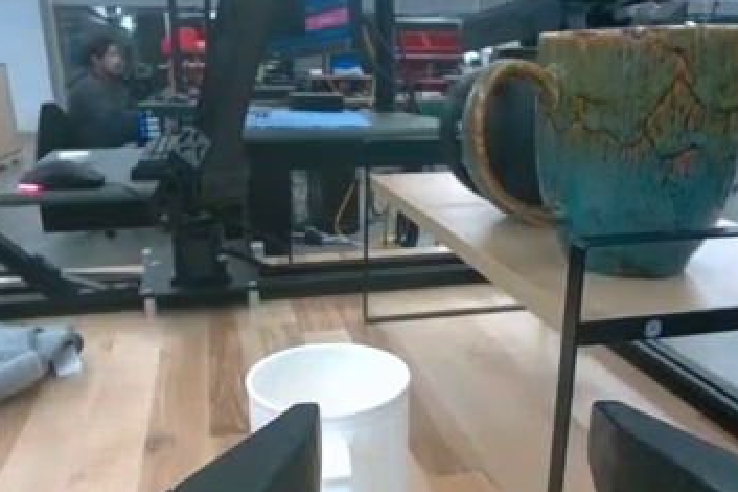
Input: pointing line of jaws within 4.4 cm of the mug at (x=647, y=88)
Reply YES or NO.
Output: NO
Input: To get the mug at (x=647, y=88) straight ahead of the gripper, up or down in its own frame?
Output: Up
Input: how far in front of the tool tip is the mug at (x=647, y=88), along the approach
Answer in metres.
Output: About 0.208 m
